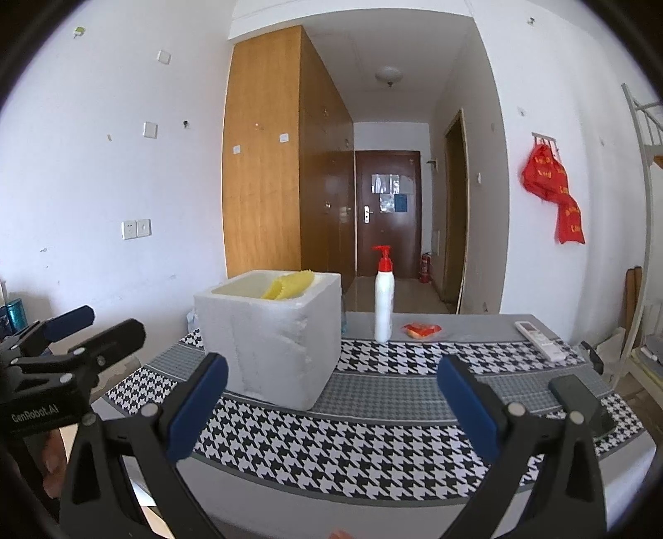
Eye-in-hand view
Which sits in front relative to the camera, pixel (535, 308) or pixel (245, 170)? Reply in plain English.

Pixel (535, 308) is closer.

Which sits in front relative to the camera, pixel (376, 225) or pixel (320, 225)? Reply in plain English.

Pixel (320, 225) is closer.

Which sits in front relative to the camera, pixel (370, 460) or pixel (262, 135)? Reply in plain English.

Pixel (370, 460) is closer.

